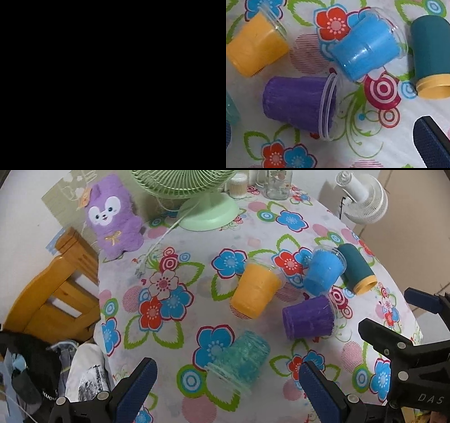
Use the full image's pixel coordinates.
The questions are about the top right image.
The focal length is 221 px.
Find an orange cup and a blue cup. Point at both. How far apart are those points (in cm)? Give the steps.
Orange cup: at (257, 46), depth ≈ 26.5 cm
Blue cup: at (367, 46), depth ≈ 25.6 cm
Gap in the image plane ≈ 13.4 cm
Depth gap = 26.5 − 25.6 = 0.9 cm
Total distance = √(gap in the image plane² + depth gap²) = √(13.4² + 0.9²) = 13.4 cm
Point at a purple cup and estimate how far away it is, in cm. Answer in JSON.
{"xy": [300, 103], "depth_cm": 22.3}
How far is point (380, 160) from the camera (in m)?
0.25
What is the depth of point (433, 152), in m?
0.09
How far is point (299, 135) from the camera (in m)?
0.27
